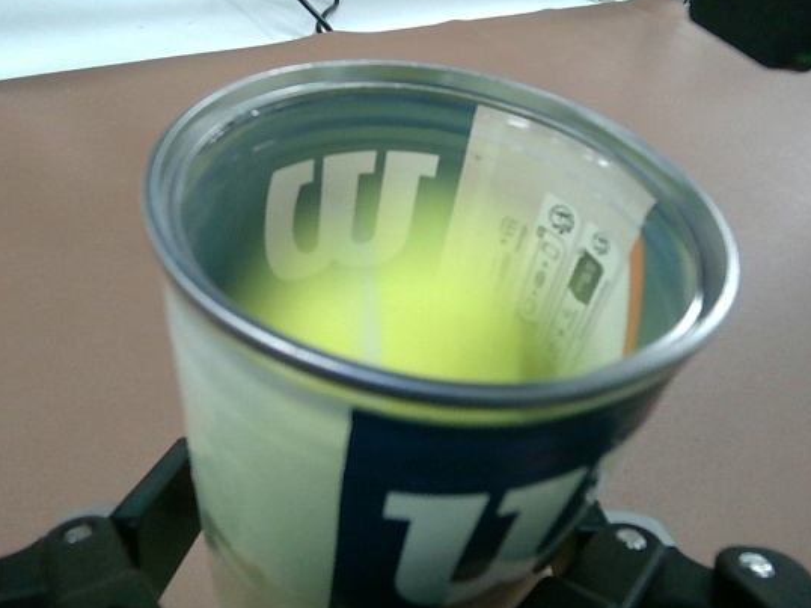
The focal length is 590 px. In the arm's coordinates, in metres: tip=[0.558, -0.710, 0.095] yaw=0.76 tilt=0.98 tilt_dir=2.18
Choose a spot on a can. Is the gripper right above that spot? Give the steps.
Can: at (436, 343)
Spot straight below the gripper: (335, 602)
Offset right in the image ≈ 0.011 m
Offset up in the image ≈ 0.024 m
Image right, in the arm's axes = (cos(yaw), sin(yaw)) = (cos(0.76), sin(0.76)) = (0.725, 0.689)
Image up, in the arm's axes = (-sin(yaw), cos(yaw)) = (-0.689, 0.725)
Move = offset right × image right + offset up × image up = 0.011 × (0.725, 0.689) + 0.024 × (-0.689, 0.725) = (-0.009, 0.025) m
Target = tip + move = (0.558, -0.710) + (-0.009, 0.025) = (0.549, -0.685) m
Length of the move = √((-0.009)² + 0.025²) = 0.027 m
Lined up (within 0.02 m)? 0.027 ≥ 0.02, so no
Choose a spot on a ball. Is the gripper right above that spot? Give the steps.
Ball: at (391, 320)
Spot straight below the gripper: (335, 602)
Offset right in the image ≈ -0.002 m
Offset up in the image ≈ 0.027 m
Image right, in the arm's axes = (cos(yaw), sin(yaw)) = (cos(0.76), sin(0.76)) = (0.725, 0.689)
Image up, in the arm's axes = (-sin(yaw), cos(yaw)) = (-0.689, 0.725)
Move = offset right × image right + offset up × image up = -0.002 × (0.725, 0.689) + 0.027 × (-0.689, 0.725) = (-0.020, 0.018) m
Target = tip + move = (0.558, -0.710) + (-0.020, 0.018) = (0.538, -0.692) m
Length of the move = √((-0.020)² + 0.018²) = 0.027 m
Lined up (within 0.02 m)? 0.027 ≥ 0.02, so no
